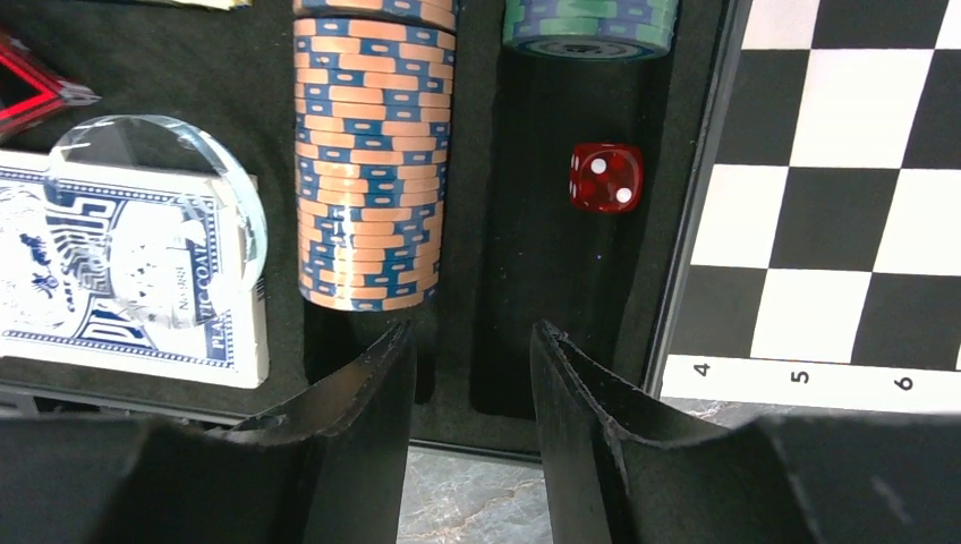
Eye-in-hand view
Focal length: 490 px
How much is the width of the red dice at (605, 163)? 19 mm wide.
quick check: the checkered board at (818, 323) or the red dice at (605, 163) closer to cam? Going with the red dice.
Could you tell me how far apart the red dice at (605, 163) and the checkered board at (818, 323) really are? Just about 121 mm.
